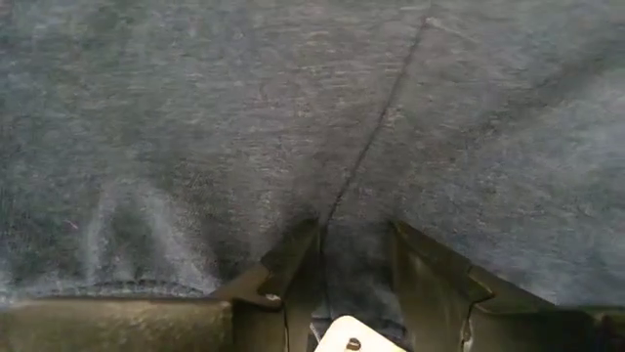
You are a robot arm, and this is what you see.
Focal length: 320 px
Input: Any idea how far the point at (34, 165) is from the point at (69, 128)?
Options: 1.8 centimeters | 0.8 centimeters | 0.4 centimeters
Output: 1.8 centimeters
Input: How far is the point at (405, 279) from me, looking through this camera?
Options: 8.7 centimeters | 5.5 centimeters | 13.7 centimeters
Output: 8.7 centimeters
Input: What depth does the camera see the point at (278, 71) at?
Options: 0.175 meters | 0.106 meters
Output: 0.106 meters
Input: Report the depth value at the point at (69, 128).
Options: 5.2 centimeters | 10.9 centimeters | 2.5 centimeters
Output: 10.9 centimeters
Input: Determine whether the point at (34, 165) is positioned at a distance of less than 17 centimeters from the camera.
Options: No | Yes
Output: Yes
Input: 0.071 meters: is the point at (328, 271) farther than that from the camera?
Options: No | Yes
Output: Yes
